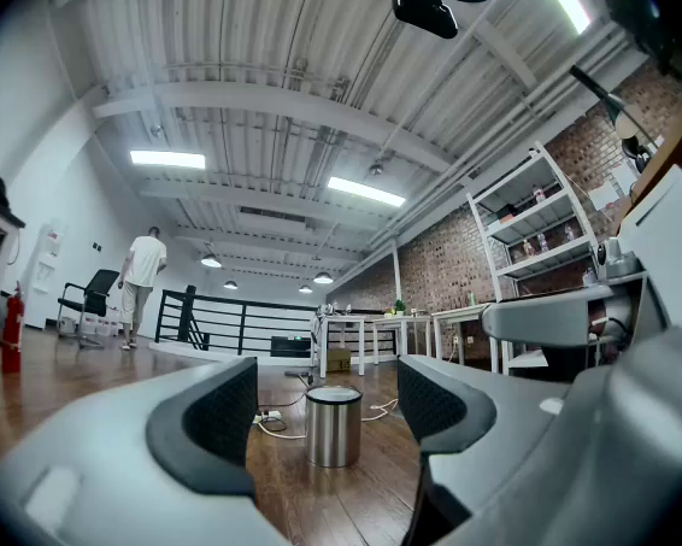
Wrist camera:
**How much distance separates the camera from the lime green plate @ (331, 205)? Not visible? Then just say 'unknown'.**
unknown

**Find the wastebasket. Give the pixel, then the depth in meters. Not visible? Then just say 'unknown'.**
(333, 426), 0.55 meters

